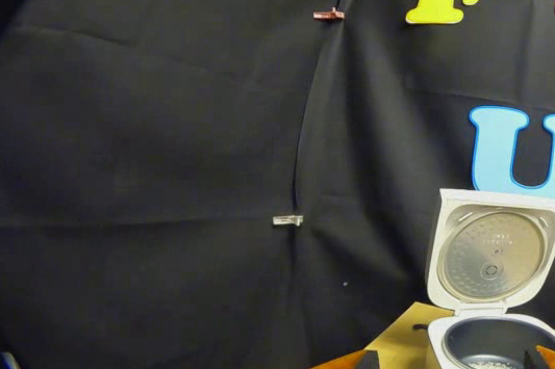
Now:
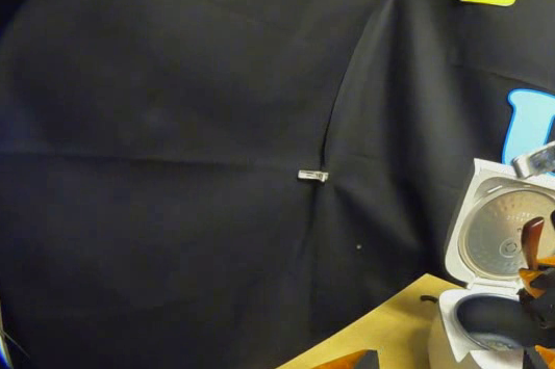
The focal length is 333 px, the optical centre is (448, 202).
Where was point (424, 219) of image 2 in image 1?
[404, 249]
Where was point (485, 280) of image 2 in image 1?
[471, 304]
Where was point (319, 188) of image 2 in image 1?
[296, 232]
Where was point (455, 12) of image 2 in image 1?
[406, 36]
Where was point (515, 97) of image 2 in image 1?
[477, 115]
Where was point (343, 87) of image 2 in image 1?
[304, 126]
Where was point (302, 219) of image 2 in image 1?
[284, 265]
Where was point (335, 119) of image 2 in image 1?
[301, 158]
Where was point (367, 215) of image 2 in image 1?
[348, 251]
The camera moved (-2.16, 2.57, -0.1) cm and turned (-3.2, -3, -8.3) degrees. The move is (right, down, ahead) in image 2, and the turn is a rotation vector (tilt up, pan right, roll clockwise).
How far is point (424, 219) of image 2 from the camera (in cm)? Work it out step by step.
Match in image 1: (404, 249)
Lens distortion: too large to triangulate
Depth ≈ 97.4 cm
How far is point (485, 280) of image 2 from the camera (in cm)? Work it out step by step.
Match in image 1: (471, 304)
Lens distortion: too large to triangulate
Depth ≈ 60.3 cm
